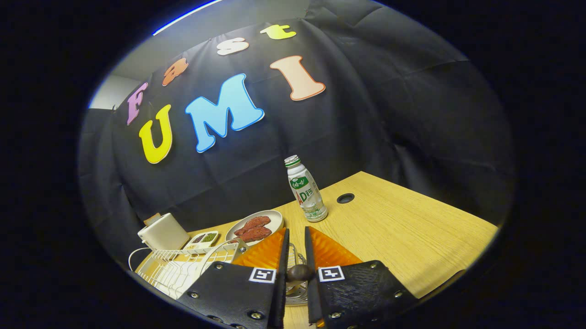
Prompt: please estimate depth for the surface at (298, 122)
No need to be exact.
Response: about 573 millimeters

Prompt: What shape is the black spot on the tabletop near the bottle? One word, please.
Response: Oval

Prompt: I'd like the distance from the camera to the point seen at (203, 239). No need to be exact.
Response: about 437 millimeters

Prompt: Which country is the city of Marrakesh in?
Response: Marrakesh is in Morocco.

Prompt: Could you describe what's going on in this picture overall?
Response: A fisheye view shows two gripper fingers with orange inner parts and black-and-white markers reaching over a light wood table. On the table are a green and white bottle, a plate with reddish-brown items, a white wire rack and a white boxy object. Behind it all hangs a black cloth with colorful letters spelling "Fast UMI".

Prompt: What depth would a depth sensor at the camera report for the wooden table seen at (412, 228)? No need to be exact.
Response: about 194 millimeters

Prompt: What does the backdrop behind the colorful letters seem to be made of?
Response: Black fabric

